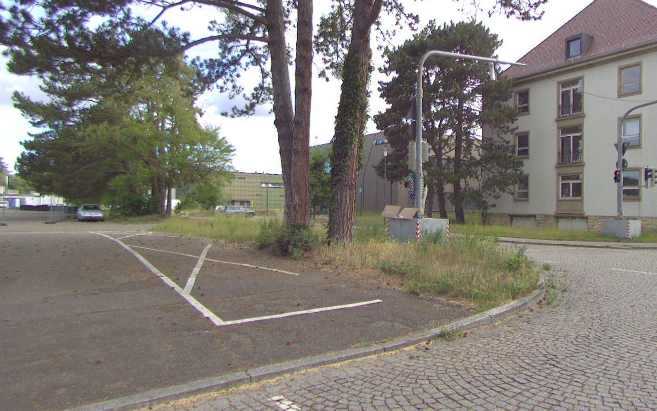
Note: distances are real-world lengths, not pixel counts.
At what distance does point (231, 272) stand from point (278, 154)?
188 inches

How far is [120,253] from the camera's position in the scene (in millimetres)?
10943

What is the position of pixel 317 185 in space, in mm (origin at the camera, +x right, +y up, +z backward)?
(-1090, 1846, -44009)

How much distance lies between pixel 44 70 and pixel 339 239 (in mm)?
7364

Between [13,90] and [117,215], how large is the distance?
47.0 ft

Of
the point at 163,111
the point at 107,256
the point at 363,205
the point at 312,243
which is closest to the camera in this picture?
the point at 107,256

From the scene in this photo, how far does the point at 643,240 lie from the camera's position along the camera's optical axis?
2020 centimetres

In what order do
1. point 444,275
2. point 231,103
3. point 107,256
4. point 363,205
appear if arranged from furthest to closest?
point 363,205, point 231,103, point 107,256, point 444,275

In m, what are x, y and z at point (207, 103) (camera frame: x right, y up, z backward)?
(-11.67, 9.46, -43.72)

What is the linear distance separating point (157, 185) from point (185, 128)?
12.6m

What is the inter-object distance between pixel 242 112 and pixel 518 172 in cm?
2761

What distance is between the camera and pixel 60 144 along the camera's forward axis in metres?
39.8

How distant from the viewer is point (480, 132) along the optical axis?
41.0m

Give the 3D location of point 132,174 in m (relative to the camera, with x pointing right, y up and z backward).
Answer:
(-16.12, 2.44, -37.56)

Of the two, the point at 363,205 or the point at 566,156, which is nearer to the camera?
the point at 566,156

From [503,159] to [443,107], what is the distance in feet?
21.8

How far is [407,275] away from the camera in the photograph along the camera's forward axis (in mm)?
8249

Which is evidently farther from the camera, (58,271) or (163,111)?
(163,111)

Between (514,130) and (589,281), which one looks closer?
(589,281)

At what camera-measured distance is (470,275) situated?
24.8ft

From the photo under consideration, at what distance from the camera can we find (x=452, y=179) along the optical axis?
33.3 meters

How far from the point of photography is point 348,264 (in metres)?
9.56

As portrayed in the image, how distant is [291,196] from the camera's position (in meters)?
12.5
